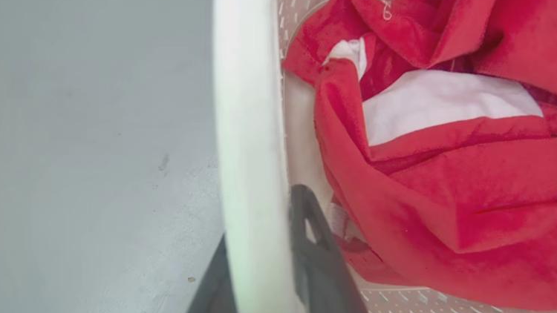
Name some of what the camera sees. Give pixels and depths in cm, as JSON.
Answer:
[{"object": "red garment", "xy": [520, 199], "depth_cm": 19.6}]

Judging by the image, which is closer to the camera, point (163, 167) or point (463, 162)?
point (463, 162)

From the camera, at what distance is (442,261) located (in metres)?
0.204

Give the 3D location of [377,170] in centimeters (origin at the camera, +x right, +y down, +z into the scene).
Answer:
(5.6, 0.8, 20.3)

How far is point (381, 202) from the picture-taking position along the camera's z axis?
0.192 meters

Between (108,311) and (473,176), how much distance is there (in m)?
0.402

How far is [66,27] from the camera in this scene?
1.445 ft

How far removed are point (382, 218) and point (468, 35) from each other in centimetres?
10.7

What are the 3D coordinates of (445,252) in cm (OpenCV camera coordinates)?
(9.5, 5.5, 20.3)

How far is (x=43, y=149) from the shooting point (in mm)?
428

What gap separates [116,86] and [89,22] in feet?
0.290

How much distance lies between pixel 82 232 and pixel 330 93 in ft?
1.159

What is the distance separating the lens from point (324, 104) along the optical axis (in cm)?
19.1

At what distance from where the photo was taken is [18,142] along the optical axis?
16.91 inches

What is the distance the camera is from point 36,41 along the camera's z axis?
440mm

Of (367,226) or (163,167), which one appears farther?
(163,167)

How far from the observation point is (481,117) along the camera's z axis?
0.198 meters
